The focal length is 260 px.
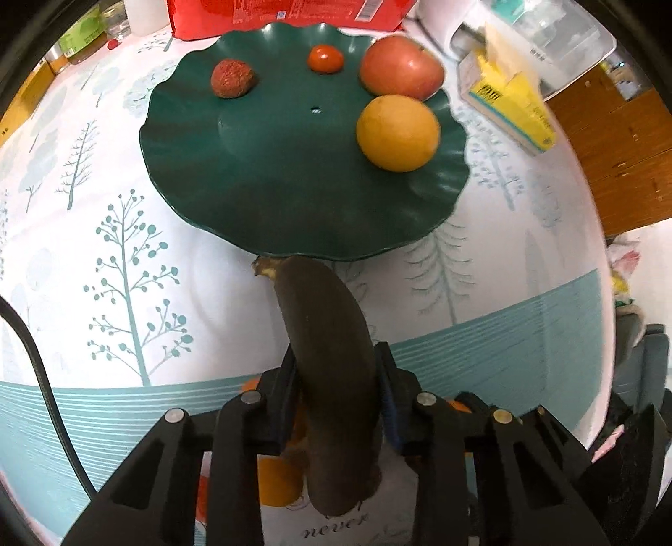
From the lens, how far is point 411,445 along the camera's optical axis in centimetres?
6.4

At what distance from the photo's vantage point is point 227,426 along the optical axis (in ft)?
0.206

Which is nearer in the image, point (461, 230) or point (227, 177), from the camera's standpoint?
point (227, 177)

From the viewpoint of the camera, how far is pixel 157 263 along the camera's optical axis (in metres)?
0.128

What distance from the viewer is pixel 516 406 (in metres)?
0.181

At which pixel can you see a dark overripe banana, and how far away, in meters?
[328,370], 0.090 meters

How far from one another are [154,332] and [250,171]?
114mm

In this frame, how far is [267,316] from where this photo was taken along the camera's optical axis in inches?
5.57

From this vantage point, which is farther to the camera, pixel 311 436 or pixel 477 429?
pixel 311 436

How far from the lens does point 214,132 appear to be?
141mm

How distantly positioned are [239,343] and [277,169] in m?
0.108

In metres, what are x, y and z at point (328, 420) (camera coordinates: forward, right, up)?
(0.090, -0.002, -0.052)

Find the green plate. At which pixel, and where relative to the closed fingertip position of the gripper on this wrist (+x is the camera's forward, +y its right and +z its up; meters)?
(273,168), offset (0.017, -0.038, 0.108)

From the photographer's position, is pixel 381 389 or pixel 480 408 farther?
pixel 480 408

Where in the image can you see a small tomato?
[324, 59]

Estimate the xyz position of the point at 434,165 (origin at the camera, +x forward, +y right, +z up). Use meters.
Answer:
(0.170, 0.076, 0.090)

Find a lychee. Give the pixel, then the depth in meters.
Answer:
(232, 79), 0.128 meters

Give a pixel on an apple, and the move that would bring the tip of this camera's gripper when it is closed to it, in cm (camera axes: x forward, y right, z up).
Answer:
(401,67), offset (0.4, 5.0, 19.3)

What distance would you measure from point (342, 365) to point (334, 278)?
0.034 metres

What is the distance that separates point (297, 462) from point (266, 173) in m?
0.176

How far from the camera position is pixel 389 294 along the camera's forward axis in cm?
16.1

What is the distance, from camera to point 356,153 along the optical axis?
16.2 centimetres
